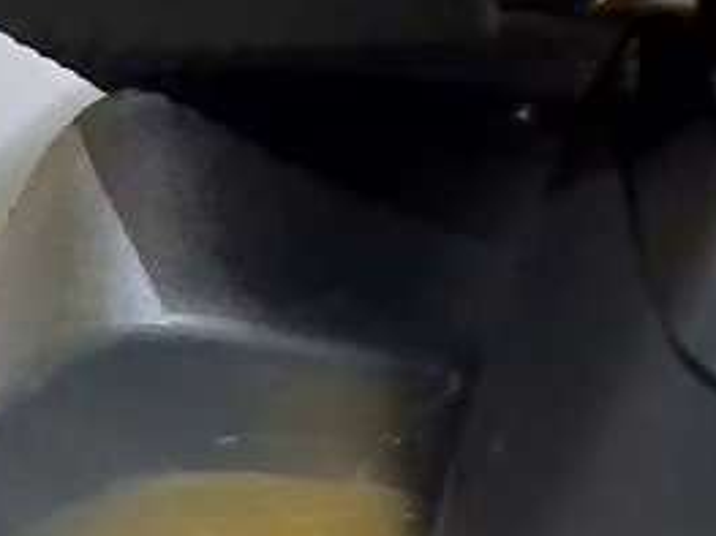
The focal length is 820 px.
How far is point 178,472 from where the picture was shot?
0.279 ft

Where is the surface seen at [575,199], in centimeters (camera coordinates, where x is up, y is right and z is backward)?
(0.6, 1.8, -6.6)

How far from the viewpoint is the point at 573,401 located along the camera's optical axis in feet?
0.203

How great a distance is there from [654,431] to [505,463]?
0.017 meters

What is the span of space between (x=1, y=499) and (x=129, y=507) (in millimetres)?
14

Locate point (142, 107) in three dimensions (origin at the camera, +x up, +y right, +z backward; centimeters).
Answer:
(1.6, -2.2, -8.4)

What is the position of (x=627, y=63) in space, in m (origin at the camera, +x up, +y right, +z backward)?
(0.016, 0.021, -0.062)

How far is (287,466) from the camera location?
0.274 ft

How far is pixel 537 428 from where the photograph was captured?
2.62 inches

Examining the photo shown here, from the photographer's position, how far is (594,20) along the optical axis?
2.47 inches

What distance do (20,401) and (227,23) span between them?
0.146ft

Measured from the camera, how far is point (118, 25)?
65 mm

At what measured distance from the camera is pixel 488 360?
0.245 ft

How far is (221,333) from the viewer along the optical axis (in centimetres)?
7.6

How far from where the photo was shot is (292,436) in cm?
8.1

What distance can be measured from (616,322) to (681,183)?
0.011m
